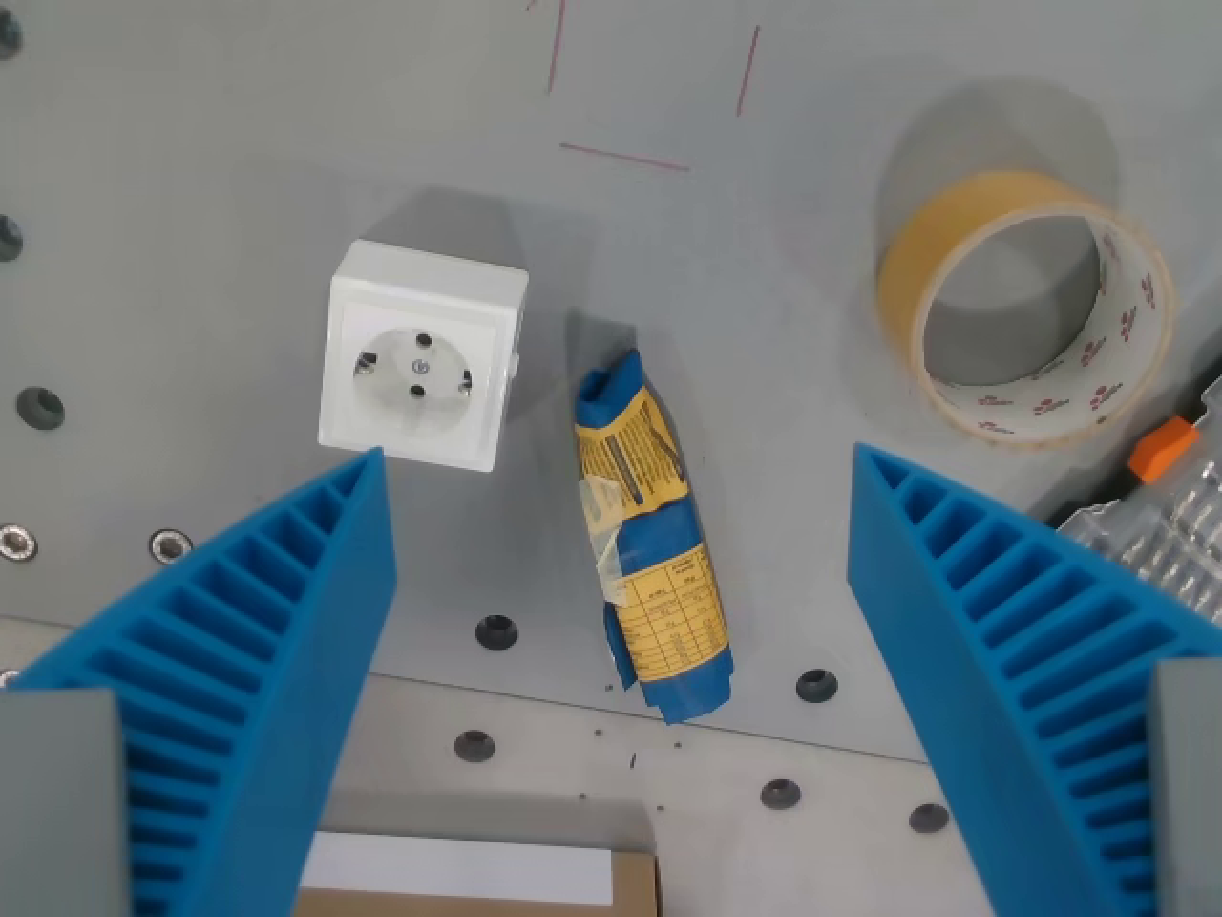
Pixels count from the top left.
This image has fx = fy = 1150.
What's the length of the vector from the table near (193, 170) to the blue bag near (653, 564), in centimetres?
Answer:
roughly 21.6 centimetres
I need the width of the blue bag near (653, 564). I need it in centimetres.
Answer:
roughly 4.2 centimetres
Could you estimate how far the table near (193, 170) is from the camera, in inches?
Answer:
roughly 15.8 inches
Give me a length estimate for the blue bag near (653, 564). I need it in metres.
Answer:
roughly 0.150 metres
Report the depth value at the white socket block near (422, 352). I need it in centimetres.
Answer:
roughly 39.8 centimetres
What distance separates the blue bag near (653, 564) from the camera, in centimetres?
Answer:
roughly 44.3 centimetres
